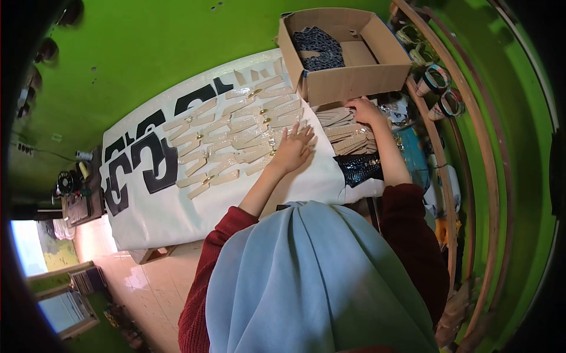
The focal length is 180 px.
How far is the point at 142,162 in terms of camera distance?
0.535 m

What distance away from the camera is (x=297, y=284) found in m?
0.159

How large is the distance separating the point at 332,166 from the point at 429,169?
0.537 metres

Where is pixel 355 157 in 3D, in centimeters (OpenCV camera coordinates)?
(19.2, -4.7, 48.6)

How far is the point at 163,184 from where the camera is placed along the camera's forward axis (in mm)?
529

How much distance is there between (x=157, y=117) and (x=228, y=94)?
0.317m

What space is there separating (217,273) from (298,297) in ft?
0.308

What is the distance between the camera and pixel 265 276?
0.171 metres

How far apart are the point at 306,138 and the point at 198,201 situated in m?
0.377

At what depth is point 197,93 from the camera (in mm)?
557

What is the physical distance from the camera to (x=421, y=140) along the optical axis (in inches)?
25.53

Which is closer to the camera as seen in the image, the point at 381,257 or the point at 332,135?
the point at 381,257

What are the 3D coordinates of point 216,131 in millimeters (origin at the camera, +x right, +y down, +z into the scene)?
(-227, -140, 541)

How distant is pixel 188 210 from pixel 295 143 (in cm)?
39.7

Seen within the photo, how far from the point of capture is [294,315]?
4.91 inches

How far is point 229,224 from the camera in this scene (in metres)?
0.333

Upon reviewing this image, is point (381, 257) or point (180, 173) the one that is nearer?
point (381, 257)

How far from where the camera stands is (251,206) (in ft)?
1.217

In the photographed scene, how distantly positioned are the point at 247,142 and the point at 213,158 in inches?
4.65

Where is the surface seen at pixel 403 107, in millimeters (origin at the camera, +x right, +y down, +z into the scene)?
(482, -281, 609)
